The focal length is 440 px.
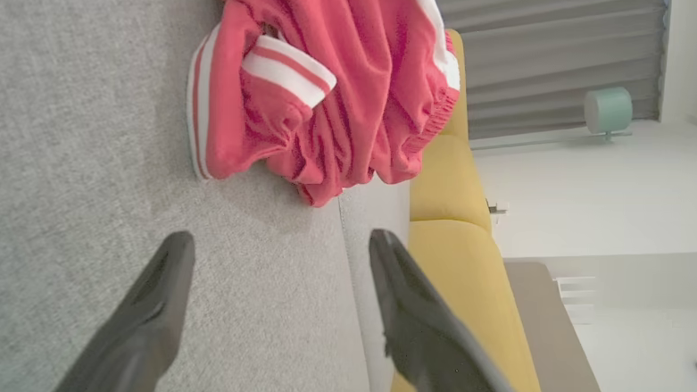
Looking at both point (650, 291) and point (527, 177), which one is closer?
point (650, 291)

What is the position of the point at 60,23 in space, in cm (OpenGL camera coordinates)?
(-8.4, 5.1, -11.8)

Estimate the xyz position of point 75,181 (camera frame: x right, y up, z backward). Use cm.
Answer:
(-8.0, 0.4, -11.8)

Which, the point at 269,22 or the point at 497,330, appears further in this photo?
the point at 497,330

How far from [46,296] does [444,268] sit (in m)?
1.44

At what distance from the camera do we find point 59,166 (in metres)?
0.11

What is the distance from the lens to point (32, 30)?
0.357 ft

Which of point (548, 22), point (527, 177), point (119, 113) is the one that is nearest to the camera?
point (119, 113)

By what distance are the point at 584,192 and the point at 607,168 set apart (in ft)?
1.36

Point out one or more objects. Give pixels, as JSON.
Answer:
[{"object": "garment", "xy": [327, 51]}]

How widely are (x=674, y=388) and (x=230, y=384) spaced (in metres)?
1.99

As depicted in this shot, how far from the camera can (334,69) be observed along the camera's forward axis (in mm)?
188

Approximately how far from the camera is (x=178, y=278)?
0.08 metres

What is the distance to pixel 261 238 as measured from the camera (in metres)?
0.23

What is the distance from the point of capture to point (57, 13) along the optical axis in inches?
4.62

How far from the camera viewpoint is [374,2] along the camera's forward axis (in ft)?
0.64

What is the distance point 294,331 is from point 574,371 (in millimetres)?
1460

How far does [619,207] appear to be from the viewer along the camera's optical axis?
2.39 m
